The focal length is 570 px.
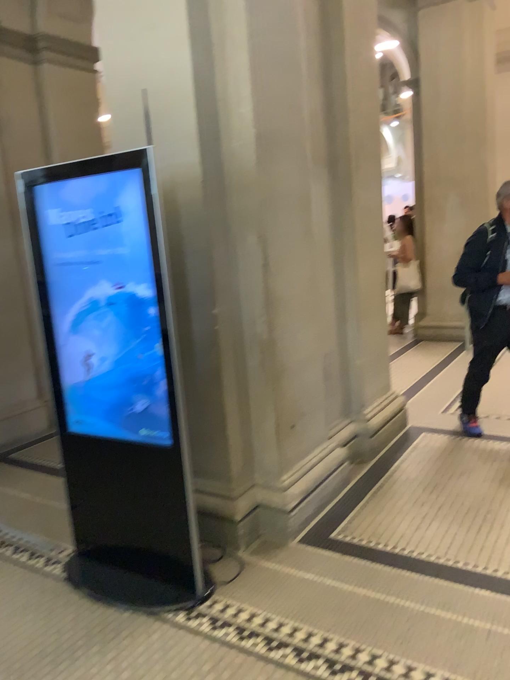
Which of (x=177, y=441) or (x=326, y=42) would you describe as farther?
(x=326, y=42)

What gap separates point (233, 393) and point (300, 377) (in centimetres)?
41

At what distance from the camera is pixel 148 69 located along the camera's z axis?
8.32 feet

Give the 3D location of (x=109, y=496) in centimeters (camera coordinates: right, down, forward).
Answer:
(-66, 71, 255)

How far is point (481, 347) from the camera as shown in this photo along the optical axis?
3512mm

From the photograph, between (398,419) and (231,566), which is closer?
(231,566)

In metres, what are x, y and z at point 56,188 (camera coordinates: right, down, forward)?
(-0.83, -0.62, 2.36)

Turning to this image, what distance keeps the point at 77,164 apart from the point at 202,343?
3.11 feet

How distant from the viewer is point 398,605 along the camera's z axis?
2.22 m

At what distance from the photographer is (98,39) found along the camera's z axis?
2666 millimetres

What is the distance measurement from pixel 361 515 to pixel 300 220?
5.13 feet

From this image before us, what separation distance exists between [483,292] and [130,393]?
223 centimetres

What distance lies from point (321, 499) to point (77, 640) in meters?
1.39

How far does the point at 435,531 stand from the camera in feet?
8.96

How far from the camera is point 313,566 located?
253 centimetres

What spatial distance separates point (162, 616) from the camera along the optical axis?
2268 mm

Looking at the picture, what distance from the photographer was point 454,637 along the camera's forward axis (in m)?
2.04

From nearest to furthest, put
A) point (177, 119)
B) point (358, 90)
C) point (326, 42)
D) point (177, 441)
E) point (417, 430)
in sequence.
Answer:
point (177, 441)
point (177, 119)
point (326, 42)
point (358, 90)
point (417, 430)

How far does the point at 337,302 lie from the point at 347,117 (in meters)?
1.13

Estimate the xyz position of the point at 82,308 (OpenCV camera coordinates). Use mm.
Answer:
(-737, -127, 2404)

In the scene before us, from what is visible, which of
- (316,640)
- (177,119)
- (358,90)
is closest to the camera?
(316,640)

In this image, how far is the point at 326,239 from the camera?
331 cm

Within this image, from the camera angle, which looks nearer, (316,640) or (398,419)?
(316,640)
